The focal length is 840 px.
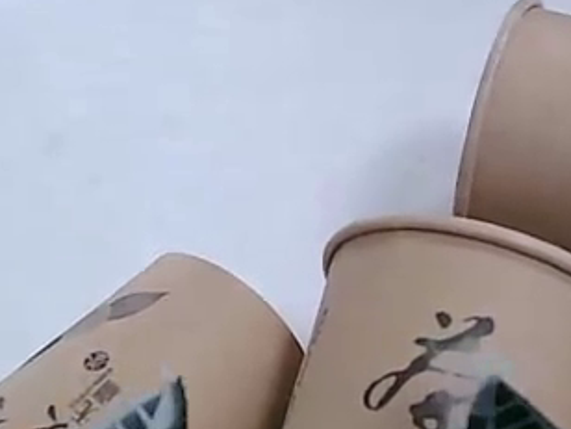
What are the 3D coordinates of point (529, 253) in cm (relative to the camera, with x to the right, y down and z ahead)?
(5.1, 0.8, 17.9)

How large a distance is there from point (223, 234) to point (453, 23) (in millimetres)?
136

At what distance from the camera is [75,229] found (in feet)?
1.121

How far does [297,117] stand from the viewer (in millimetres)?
345

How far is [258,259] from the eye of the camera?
301 millimetres

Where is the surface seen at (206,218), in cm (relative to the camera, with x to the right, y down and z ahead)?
(-3.1, 0.1, 32.3)

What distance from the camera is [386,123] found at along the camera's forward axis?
1.073ft

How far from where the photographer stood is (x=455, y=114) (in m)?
0.321

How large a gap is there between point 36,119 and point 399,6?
181mm

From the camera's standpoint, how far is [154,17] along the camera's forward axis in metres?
0.442

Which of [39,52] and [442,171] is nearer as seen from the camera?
[442,171]

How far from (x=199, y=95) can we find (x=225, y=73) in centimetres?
1.7

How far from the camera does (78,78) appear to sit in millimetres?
422

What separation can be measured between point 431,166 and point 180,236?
97mm

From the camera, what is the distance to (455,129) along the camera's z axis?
316 mm

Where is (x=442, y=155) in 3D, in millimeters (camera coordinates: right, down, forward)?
(57, -21, 308)

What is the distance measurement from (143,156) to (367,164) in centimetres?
10.3

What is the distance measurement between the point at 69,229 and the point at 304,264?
0.109 m

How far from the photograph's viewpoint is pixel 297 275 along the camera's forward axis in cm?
29.1
